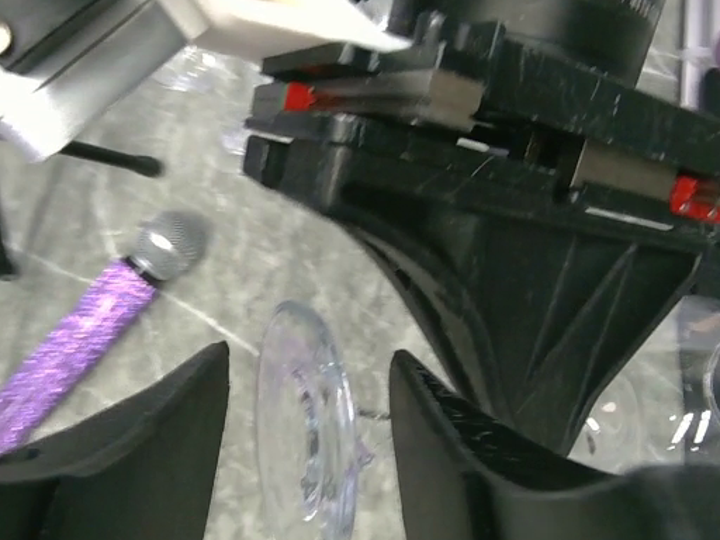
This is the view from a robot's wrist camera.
Could you estimate how far the surface at (710, 381) is from the camera?
(1) 0.196 m
(2) 0.369 m
Answer: 2
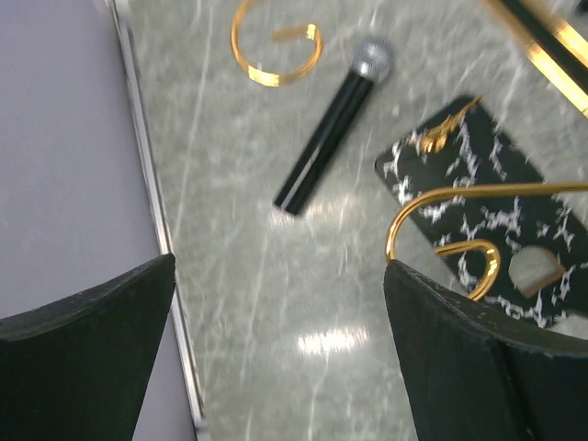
Could you estimate how far the surface at (400, 168) is from the camera?
(1) 0.196 m
(2) 0.092 m
(3) 0.898 m
(4) 0.420 m
Answer: 4
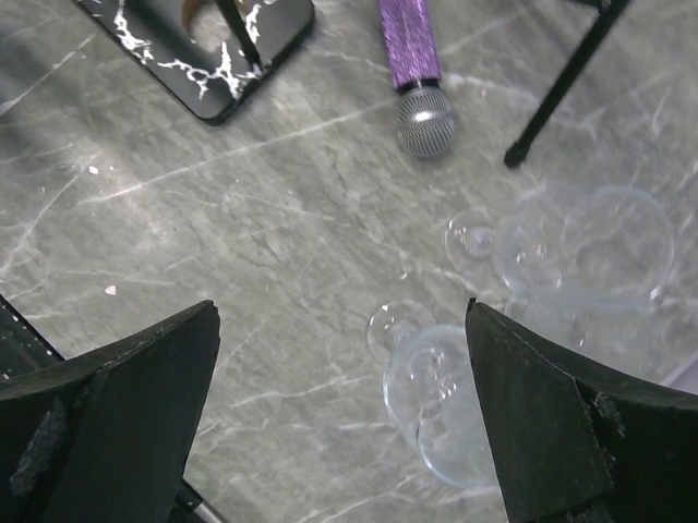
Could you estimate how far the surface at (627, 382) is from the camera?
(1) 0.080 m
(2) 0.037 m
(3) 0.173 m
Answer: 1
